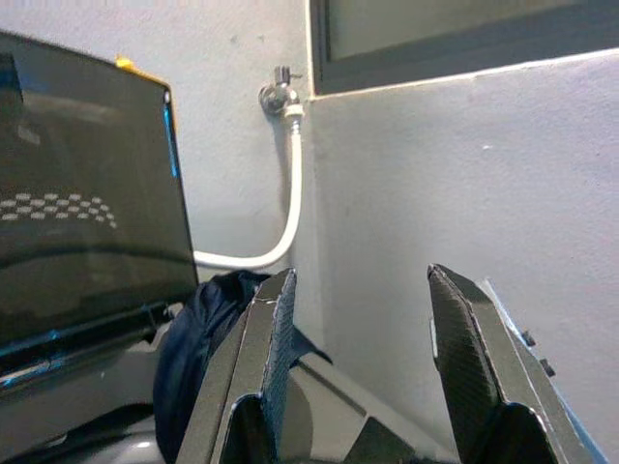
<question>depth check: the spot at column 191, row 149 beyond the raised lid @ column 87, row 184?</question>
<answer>yes</answer>
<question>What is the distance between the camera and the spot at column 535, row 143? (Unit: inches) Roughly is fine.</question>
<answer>21 in</answer>
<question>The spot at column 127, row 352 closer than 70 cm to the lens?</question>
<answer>yes</answer>
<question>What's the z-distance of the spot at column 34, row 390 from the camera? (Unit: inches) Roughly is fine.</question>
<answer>15 in</answer>
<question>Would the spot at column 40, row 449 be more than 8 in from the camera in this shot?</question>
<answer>yes</answer>
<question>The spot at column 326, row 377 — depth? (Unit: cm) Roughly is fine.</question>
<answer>34 cm</answer>
